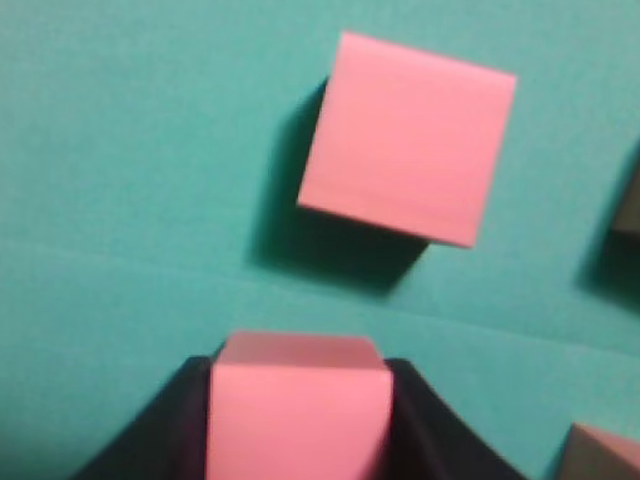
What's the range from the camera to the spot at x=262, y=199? Somewhere near 12.8 centimeters.
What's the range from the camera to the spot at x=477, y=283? Somewhere near 13.2 centimeters.
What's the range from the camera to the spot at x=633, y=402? Somewhere near 13.4 centimeters.
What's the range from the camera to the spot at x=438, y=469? Somewhere near 8.2 centimeters.
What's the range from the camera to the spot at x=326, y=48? Somewhere near 12.8 centimeters.
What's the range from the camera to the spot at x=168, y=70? Somewhere near 12.7 centimeters.
